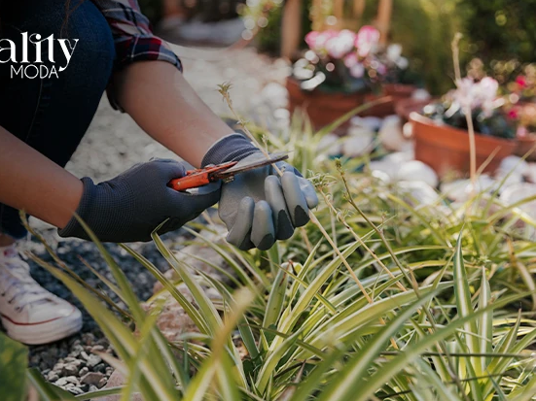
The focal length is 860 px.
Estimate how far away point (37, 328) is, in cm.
113.0
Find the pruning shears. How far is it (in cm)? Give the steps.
Location: (222, 172)
Endpoints: (168, 185), (287, 155)
Size in pixels = √((287 - 168)² + (185 - 155)²) = 123 px
True size ≈ 14.0 cm
Distance from the camera = focal length · true size / size in pixels = 860 · 14.0 / 123 = 97.9 cm
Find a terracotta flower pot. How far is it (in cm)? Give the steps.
Location: (455, 147)
Endpoints: (413, 137), (511, 154)
Size in pixels = √((511 - 413)² + (154 - 137)²) = 99 px
True size ≈ 21.4 cm
Distance from the camera = focal length · true size / size in pixels = 860 · 21.4 / 99 = 185.9 cm
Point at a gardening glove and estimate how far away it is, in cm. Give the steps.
Location: (139, 204)
Endpoints: (57, 231), (219, 184)
Size in pixels = √((219 - 57)² + (231 - 184)²) = 169 px
True size ≈ 19.1 cm
Distance from the camera = focal length · true size / size in pixels = 860 · 19.1 / 169 = 97.2 cm
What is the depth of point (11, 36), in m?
1.088
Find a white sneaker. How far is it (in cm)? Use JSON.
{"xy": [17, 296], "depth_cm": 117.1}
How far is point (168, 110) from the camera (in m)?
1.103
